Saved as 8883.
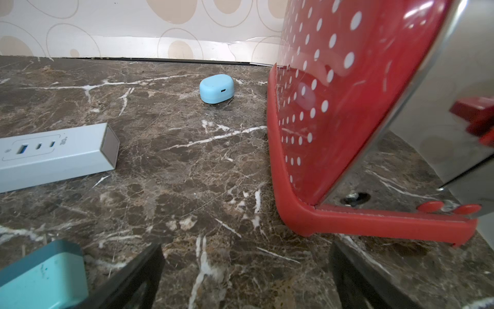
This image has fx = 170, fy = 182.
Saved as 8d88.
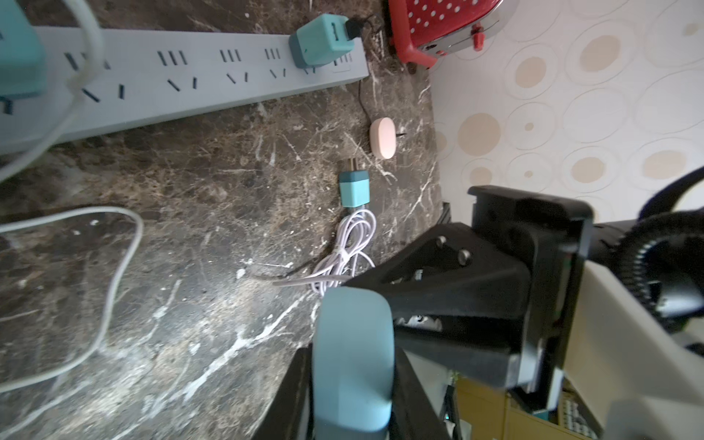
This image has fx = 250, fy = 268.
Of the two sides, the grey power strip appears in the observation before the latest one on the left.
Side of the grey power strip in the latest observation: left.
